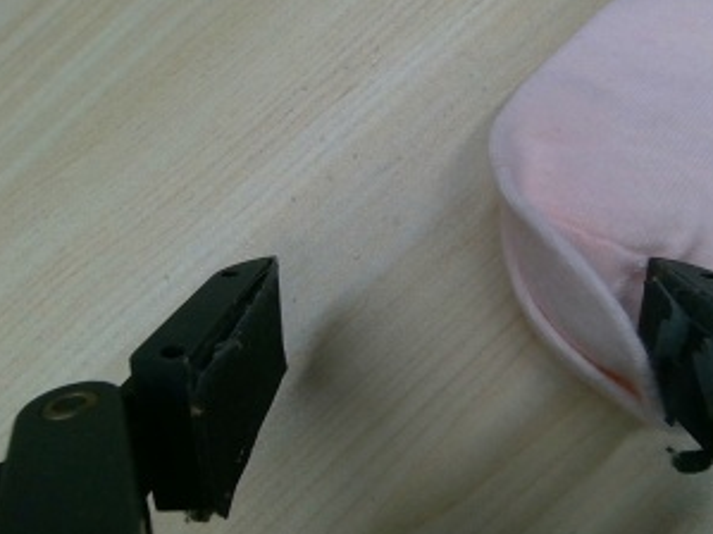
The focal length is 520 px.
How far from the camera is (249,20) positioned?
0.136 m

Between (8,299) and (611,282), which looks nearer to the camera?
(611,282)

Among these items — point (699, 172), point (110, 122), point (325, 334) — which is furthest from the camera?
point (110, 122)

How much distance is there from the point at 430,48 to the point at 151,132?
72 millimetres

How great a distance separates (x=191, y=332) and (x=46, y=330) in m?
0.074

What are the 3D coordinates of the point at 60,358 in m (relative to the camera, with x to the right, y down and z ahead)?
(-0.067, 0.021, 0.126)

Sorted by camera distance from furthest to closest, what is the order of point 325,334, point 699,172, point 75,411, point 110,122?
point 110,122 → point 325,334 → point 699,172 → point 75,411

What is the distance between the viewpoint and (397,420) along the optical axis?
0.108 meters

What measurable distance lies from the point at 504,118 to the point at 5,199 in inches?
4.82

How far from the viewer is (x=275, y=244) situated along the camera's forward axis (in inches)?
4.79

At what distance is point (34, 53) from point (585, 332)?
0.505 feet

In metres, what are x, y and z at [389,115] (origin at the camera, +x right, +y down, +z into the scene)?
(0.008, -0.036, 0.123)

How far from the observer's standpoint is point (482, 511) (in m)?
0.101

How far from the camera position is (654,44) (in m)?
0.104

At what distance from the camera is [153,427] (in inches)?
2.71

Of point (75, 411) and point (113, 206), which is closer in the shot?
point (75, 411)

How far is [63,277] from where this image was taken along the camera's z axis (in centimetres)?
13.0

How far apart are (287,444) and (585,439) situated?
6.2cm

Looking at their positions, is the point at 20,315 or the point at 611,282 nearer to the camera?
the point at 611,282

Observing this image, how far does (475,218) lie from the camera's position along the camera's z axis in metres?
0.114

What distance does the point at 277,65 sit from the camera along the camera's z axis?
5.19 inches

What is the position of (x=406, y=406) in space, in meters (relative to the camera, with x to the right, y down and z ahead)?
(0.011, 0.029, 0.108)

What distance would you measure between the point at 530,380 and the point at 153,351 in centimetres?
7.2
